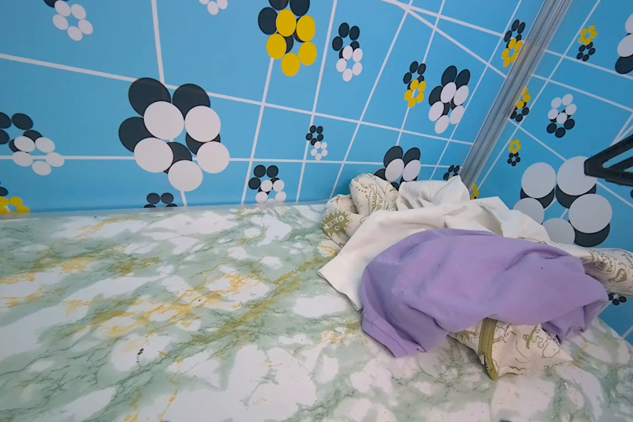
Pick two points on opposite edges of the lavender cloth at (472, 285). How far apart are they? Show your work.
Real size: about 30.3 cm
Edge pixels: (361, 299), (584, 273)
Size in pixels = sqrt((584 - 361)^2 + (299 - 273)^2) = 225 px
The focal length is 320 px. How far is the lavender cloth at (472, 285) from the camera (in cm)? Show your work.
Distance from the camera = focal length * real size / size in pixels = 320 * 30.3 / 225 = 43.1 cm
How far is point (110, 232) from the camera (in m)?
0.48
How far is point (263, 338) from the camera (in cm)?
41.8
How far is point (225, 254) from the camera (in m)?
0.51
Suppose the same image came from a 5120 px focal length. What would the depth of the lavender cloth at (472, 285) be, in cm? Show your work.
Distance from the camera = focal length * real size / size in pixels = 5120 * 30.3 / 225 = 689.5 cm
